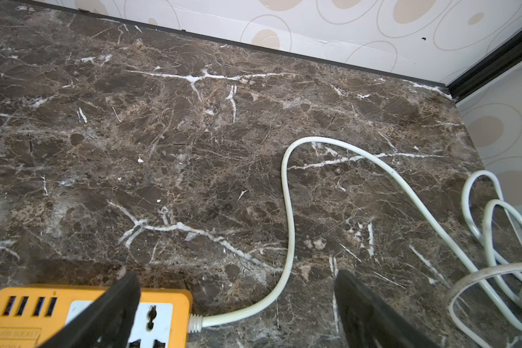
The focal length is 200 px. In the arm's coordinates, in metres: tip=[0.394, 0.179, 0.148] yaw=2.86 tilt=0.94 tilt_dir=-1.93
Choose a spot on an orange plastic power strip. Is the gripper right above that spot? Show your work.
Orange plastic power strip: at (27, 312)
Where the gripper would land: (222, 277)
Gap right in the picture ≈ -0.161 m
Gap up in the picture ≈ -0.023 m
Picture right, in the arm's axes = (cos(yaw), sin(yaw)) = (cos(2.86), sin(2.86)) = (-0.961, 0.278)
Picture up, in the arm's axes = (-sin(yaw), cos(yaw)) = (-0.278, -0.961)
Move = gap right × picture right + gap up × picture up = -0.161 × (-0.961, 0.278) + (-0.023) × (-0.278, -0.961) = (0.161, -0.023) m
New position = tip + move = (0.394, 0.179) + (0.161, -0.023) = (0.555, 0.156) m
Distance to move = √(0.161² + (-0.023)²) = 0.163 m
Lined up (within 0.02 m)? 0.163 ≥ 0.02, so no
